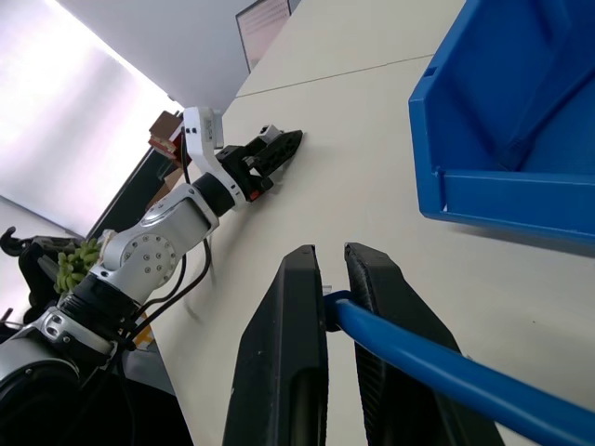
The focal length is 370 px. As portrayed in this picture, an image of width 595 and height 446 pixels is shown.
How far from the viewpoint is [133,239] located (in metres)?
0.333

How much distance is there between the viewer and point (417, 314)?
6.8cm

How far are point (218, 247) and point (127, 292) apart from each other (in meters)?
0.124

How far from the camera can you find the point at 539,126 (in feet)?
0.692

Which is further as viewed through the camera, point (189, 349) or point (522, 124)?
point (189, 349)

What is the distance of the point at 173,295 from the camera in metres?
0.441

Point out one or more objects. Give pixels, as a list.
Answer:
- blue cable (418, 357)

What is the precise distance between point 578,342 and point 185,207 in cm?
31.7

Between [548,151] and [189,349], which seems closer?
[548,151]

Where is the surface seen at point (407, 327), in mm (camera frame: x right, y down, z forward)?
(20, 18, 64)

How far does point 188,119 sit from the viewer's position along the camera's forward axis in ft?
1.169

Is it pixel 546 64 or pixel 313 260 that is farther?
pixel 546 64

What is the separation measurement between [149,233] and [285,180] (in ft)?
0.498

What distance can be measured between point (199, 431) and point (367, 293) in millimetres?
284

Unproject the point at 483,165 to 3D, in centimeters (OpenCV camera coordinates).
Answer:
(10.4, -3.1, 19.8)

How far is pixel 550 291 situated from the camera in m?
0.171

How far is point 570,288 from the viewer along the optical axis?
0.545 feet

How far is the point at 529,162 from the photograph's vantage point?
0.206 m
